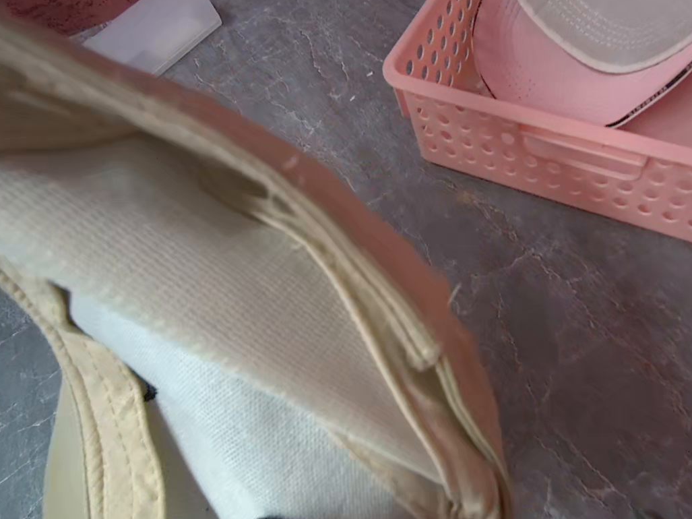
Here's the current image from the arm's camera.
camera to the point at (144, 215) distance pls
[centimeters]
Approx. 8.4cm.

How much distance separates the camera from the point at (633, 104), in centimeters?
Approx. 26.1cm.

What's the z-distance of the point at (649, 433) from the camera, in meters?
Approx. 0.211m.

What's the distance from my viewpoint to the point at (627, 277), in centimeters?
Approx. 25.4cm.

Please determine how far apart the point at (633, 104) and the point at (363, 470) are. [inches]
Approx. 11.0in.

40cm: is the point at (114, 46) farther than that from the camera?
Yes.

